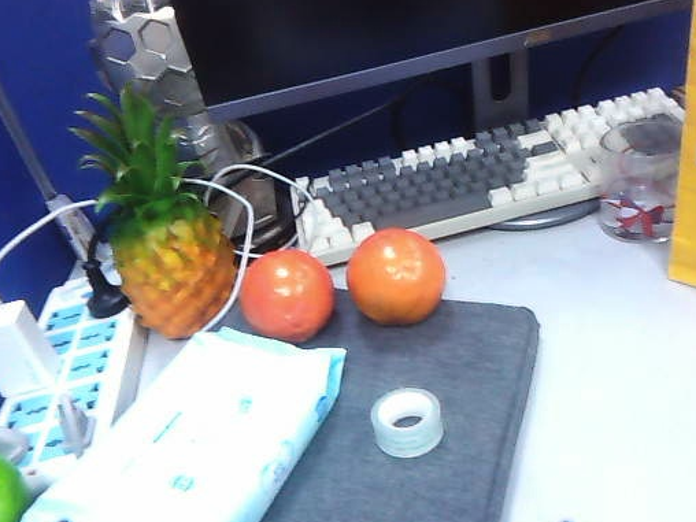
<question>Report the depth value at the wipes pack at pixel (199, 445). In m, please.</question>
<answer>Looks like 0.386 m.</answer>
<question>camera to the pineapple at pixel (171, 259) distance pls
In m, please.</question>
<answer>It's about 0.537 m away.</answer>
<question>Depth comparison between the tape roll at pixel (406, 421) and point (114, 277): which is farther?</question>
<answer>I'd go with point (114, 277).</answer>
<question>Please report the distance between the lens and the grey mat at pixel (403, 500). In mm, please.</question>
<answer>It's roughly 370 mm from the lens.</answer>
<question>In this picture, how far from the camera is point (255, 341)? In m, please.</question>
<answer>The camera is 0.476 m from point (255, 341).</answer>
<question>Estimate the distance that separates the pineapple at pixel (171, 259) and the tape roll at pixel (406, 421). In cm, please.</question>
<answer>My estimate is 25.0 cm.</answer>
